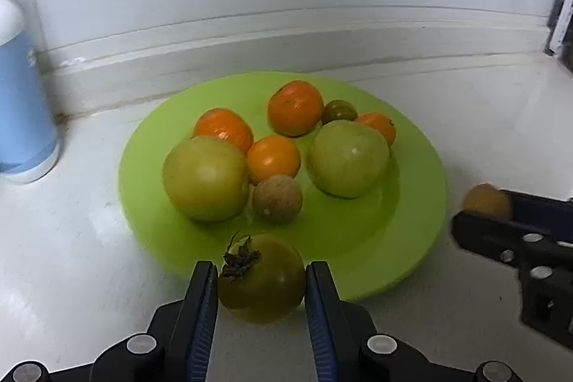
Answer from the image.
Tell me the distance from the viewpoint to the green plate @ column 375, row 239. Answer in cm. The camera is 21.8 cm from the green plate @ column 375, row 239.
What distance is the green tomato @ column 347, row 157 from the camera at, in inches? Roughly 8.9 in from the viewpoint.
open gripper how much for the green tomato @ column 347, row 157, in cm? Around 4.7 cm, I'd say.
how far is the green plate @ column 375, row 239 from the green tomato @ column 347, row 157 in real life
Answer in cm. It's about 5.2 cm.
